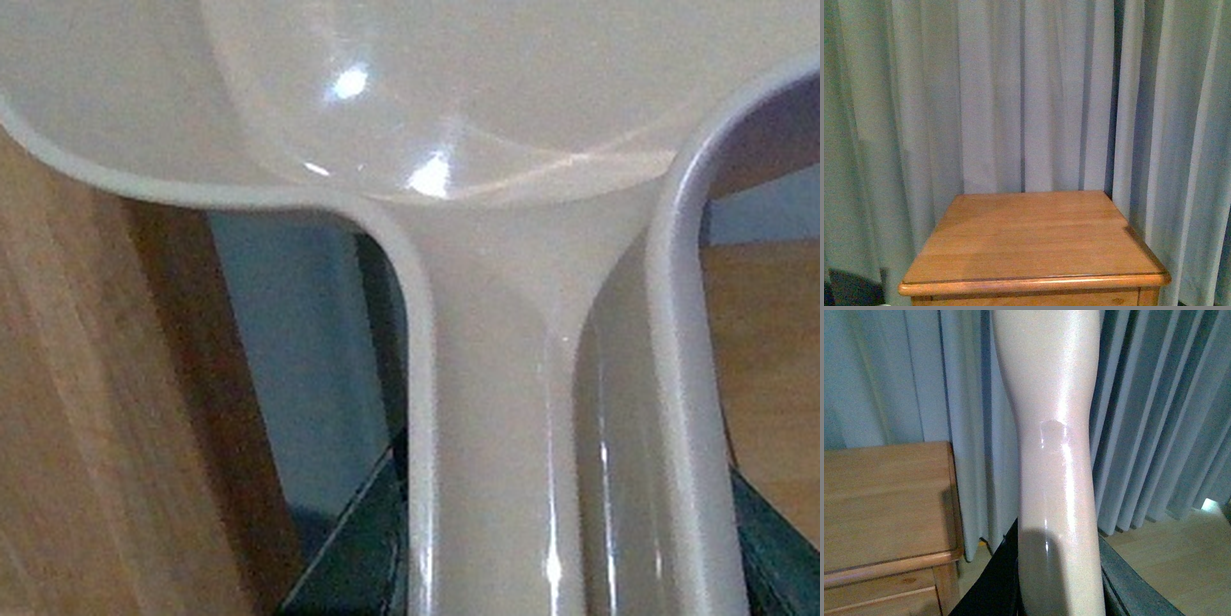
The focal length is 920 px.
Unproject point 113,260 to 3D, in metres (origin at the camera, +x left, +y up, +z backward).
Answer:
(0.112, 0.018, -0.355)

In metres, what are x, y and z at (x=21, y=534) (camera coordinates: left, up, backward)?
(0.180, -0.105, -0.441)

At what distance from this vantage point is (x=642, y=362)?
0.08m

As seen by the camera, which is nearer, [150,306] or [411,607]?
[411,607]

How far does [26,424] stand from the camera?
411mm

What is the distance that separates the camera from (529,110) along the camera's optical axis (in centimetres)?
17.3

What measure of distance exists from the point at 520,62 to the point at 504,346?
0.322 ft

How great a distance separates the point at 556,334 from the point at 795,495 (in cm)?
47.5

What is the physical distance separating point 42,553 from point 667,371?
0.43 m

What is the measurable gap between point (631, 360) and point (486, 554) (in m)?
0.02

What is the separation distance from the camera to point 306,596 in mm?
73

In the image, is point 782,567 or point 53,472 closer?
point 782,567

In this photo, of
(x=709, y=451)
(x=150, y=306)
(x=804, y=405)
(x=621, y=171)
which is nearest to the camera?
(x=709, y=451)

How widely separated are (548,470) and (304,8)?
0.478 feet

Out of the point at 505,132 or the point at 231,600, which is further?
the point at 231,600

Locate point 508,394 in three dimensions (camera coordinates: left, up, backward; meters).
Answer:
(-0.010, -0.008, -0.091)

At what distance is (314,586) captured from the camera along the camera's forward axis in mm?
74

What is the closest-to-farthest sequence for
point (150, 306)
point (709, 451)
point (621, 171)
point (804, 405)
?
point (709, 451) < point (621, 171) < point (150, 306) < point (804, 405)

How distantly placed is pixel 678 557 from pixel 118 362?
33.4 cm

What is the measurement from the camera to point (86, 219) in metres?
0.35

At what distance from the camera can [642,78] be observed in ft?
0.54

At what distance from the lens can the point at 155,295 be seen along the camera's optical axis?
361mm

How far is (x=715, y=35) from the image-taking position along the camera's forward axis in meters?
0.16
